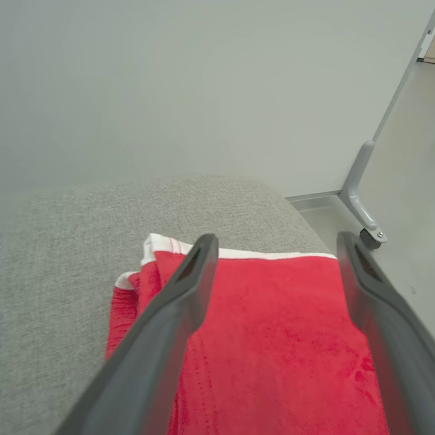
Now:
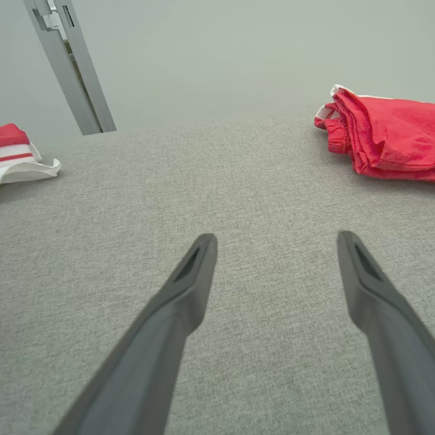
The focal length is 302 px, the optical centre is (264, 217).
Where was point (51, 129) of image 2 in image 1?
out of view
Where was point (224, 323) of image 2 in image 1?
out of view
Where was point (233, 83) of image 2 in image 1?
[56, 101]
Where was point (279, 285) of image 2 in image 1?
out of view
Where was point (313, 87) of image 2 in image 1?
[183, 118]
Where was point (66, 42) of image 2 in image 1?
out of view
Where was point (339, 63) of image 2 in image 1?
[219, 92]
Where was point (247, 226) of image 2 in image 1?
out of view
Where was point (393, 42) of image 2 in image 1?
[288, 76]
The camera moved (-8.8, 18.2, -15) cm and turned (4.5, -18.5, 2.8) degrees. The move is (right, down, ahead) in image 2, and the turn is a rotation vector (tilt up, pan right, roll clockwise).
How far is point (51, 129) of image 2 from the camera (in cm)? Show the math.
Match in image 1: out of view, so can't triangulate
Depth ≈ 65.1 cm
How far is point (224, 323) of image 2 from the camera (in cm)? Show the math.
Match in image 1: out of view, so can't triangulate
Depth ≈ 17.6 cm
